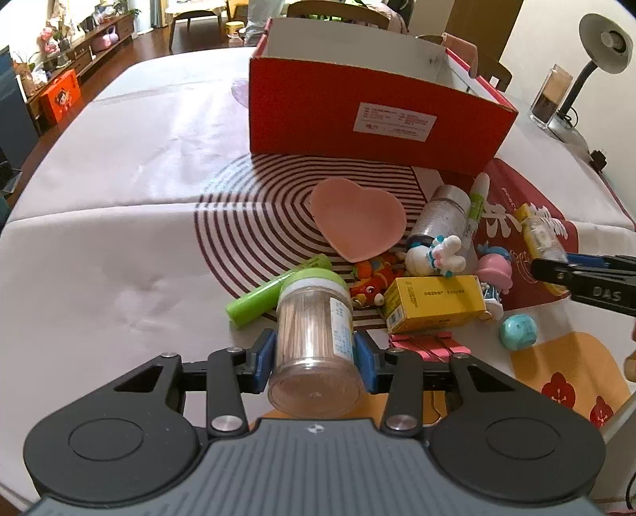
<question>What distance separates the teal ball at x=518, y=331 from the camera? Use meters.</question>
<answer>0.194</answer>
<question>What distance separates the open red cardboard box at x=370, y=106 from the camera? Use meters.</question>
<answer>0.243</answer>
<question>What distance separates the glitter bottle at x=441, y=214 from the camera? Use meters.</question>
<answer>0.216</answer>
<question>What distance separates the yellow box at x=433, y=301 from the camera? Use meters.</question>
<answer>0.185</answer>
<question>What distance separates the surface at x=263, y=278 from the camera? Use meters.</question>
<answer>0.215</answer>
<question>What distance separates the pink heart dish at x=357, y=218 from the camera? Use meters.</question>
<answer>0.223</answer>
